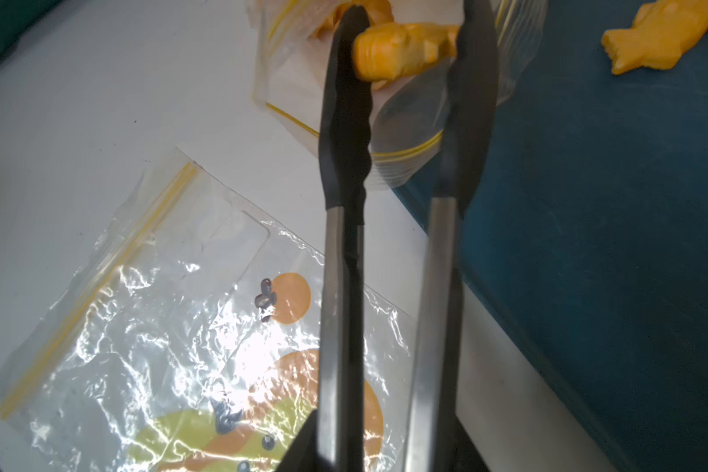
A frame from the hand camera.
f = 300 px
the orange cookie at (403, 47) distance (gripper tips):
11.3 cm
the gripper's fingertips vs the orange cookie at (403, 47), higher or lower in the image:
lower
